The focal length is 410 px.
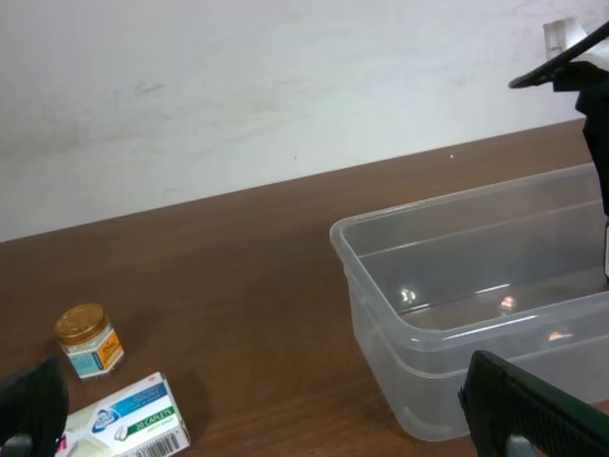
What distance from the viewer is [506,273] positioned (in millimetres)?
365

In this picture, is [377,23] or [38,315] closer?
[38,315]

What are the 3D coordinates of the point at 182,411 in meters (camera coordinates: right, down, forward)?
(-0.088, 0.132, 0.288)

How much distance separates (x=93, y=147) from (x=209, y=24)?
8.81 inches

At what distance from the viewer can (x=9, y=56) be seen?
0.461 m

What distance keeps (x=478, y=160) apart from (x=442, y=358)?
0.478 meters

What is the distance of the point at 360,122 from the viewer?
0.623 meters

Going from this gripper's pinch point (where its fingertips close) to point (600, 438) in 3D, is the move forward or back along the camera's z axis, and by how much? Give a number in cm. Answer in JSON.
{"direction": "back", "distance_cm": 3.2}

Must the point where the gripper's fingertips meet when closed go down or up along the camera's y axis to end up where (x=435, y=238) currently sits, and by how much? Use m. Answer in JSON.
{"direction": "up", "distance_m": 0.027}

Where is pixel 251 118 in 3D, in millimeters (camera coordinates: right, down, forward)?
(-75, -154, 575)

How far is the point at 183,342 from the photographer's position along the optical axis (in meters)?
0.349

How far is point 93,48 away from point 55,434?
1.708 feet

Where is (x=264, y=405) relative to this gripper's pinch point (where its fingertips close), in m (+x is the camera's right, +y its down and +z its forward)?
(-0.019, 0.091, 0.194)

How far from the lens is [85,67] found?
489 millimetres

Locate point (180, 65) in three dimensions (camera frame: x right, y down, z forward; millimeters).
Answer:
(-160, -211, 519)

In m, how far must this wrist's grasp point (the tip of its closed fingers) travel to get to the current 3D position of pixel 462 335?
0.137

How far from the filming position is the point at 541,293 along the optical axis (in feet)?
1.183

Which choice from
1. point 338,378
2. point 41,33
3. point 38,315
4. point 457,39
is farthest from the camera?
point 457,39

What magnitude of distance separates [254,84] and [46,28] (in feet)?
0.849

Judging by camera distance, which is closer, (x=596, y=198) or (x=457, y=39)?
(x=596, y=198)

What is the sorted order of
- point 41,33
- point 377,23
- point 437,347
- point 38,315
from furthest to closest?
point 377,23 > point 41,33 > point 38,315 > point 437,347

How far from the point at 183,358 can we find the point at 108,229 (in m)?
0.303

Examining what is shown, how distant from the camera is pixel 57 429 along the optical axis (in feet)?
0.285

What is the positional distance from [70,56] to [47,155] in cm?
13.4

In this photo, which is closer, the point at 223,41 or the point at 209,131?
the point at 223,41

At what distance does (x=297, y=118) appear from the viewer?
593 millimetres

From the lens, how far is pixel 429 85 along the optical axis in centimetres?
62.7
